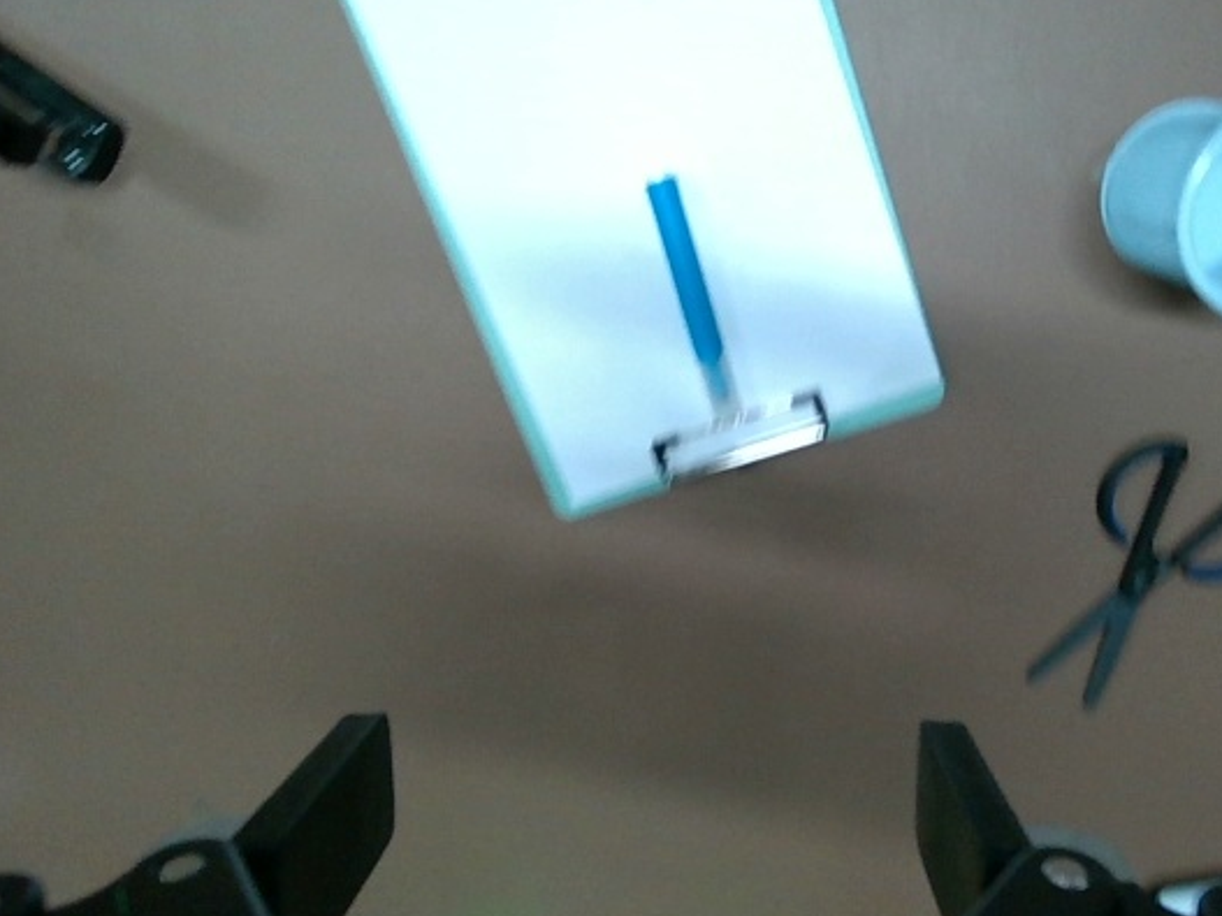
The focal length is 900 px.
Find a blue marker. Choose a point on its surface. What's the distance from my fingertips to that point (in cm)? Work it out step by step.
Where the fingertips would meet: pixel (662, 743), depth ≈ 16.4 cm
Blue marker: pixel (662, 191), depth ≈ 44.1 cm
Ahead = object depth - fingertip depth = 44.1 - 16.4 = 27.7 cm
Right of the fingertips ≈ -1.9 cm
Down from the fingertips ≈ -17.0 cm
Straight-line distance = √(ahead² + right² + down²) = √(27.7² + (-1.9)² + (-17.0)²) = 32.6 cm
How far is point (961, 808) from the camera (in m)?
0.12
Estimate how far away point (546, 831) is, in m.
0.57
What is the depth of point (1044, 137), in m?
0.43
